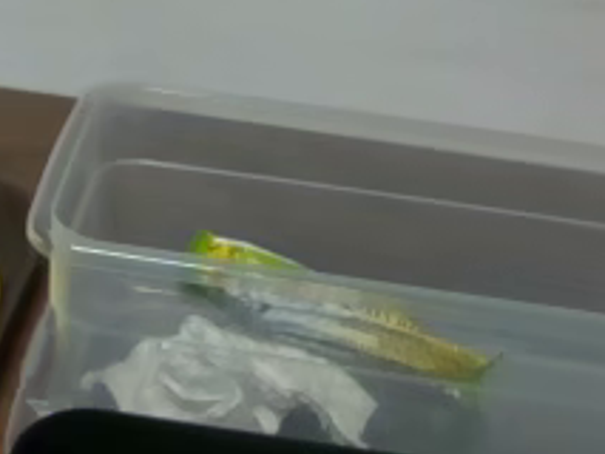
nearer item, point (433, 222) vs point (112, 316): Point (112, 316)
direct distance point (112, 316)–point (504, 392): 14 centimeters
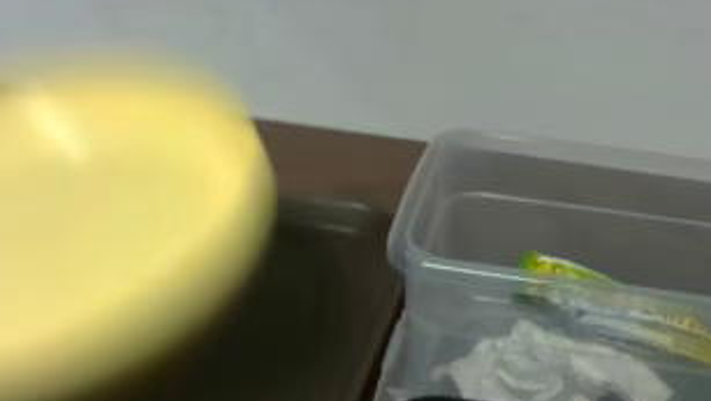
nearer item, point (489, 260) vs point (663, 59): Point (489, 260)
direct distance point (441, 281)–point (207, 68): 40 centimeters
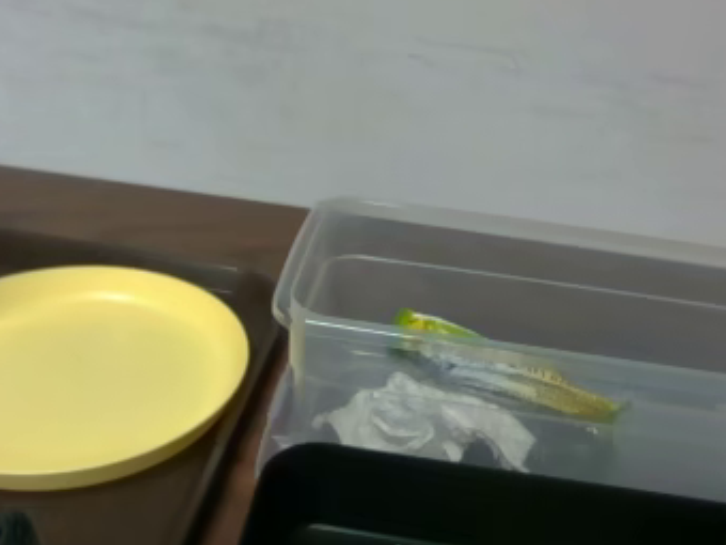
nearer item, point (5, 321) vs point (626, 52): Point (5, 321)
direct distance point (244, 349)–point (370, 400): 10 centimeters
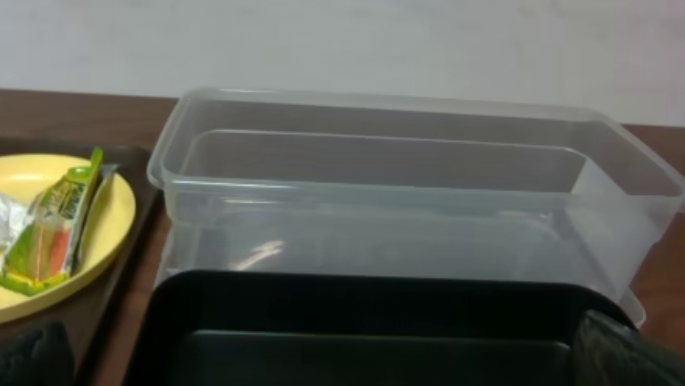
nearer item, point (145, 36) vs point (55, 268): Point (55, 268)
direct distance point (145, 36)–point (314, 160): 28 centimeters
